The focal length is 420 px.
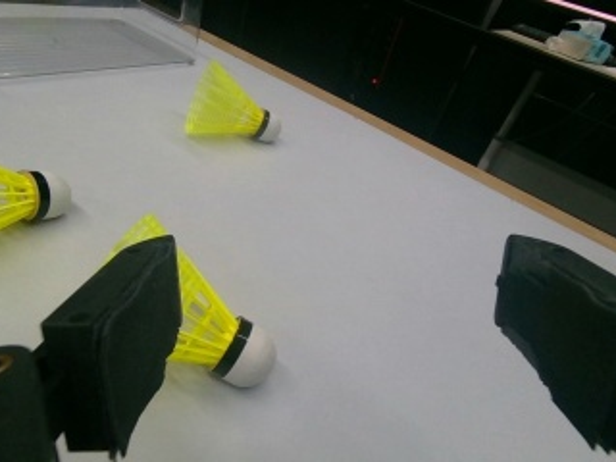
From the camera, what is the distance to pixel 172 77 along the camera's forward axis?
1.472ft

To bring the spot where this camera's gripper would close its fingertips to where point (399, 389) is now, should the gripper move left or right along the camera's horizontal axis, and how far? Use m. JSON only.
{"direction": "right", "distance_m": 0.038}

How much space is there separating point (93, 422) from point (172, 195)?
0.764ft

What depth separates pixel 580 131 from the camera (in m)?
1.569

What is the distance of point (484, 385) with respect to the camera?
224 millimetres

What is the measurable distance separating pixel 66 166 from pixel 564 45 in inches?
51.70

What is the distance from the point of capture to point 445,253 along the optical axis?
0.320 metres

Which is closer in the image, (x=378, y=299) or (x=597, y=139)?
(x=378, y=299)

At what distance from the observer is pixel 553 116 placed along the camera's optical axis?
159.4cm

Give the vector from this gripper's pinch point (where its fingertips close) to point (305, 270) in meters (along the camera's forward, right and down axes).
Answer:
(0.146, -0.009, 0.016)

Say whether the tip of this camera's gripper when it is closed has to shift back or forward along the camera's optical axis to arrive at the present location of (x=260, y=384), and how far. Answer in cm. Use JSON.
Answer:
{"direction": "forward", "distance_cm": 7.4}

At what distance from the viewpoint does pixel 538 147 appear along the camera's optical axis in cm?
166.8

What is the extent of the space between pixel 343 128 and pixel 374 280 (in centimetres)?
25.0

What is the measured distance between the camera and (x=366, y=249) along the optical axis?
29.4 centimetres

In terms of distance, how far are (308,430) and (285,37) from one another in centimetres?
167.8

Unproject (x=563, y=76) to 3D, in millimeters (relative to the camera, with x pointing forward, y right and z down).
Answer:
(1060, 644, -392)

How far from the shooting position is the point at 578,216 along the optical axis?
5.338 ft

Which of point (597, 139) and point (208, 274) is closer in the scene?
point (208, 274)

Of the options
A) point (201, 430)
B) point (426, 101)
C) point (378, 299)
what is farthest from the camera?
point (426, 101)

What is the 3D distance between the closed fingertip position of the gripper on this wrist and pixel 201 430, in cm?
10.0

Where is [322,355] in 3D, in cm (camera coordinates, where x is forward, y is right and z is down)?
(21.0, 0.7, 6.2)

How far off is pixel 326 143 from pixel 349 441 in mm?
303

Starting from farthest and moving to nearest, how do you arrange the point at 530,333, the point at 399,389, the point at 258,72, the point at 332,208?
the point at 258,72 > the point at 332,208 > the point at 399,389 > the point at 530,333

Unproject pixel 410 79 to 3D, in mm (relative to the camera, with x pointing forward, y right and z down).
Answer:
(1948, 478, -702)

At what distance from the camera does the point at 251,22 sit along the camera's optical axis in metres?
1.557

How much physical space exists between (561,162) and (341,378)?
1.760 meters

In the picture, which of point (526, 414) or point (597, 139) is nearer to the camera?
point (526, 414)
